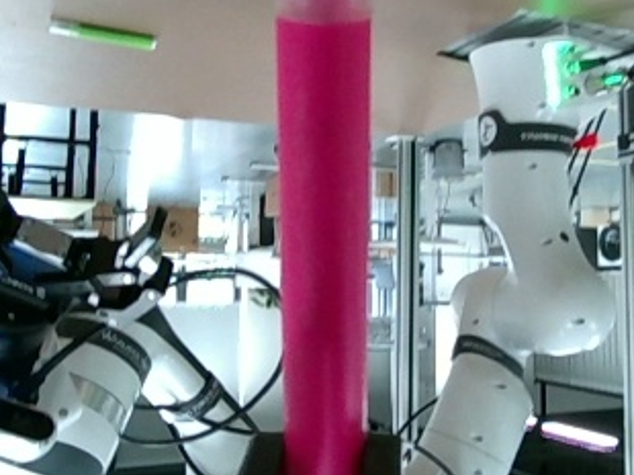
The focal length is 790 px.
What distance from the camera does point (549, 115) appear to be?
3.164 feet

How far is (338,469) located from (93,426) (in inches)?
19.20

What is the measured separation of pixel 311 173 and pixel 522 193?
902 millimetres

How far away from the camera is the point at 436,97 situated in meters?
1.321

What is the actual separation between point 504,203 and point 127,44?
522 mm

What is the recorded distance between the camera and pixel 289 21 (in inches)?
4.19

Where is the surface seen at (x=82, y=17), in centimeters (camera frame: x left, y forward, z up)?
(27.8, 95.4, 26.4)

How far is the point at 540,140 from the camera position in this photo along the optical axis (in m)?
0.967

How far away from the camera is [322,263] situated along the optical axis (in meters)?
0.119

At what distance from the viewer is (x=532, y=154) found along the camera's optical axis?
969 millimetres

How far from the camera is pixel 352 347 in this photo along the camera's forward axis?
0.125m

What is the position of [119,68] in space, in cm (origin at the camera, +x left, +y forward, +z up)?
(28.9, 118.1, 25.0)

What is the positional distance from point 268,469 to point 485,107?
916 millimetres

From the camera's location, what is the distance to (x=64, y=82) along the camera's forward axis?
1.272 metres

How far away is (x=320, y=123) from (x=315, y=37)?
0.039 ft

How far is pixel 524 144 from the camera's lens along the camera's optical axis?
96.9 centimetres

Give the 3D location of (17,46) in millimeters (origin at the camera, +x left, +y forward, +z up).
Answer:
(398, 1075, 257)

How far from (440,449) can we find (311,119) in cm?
78.5
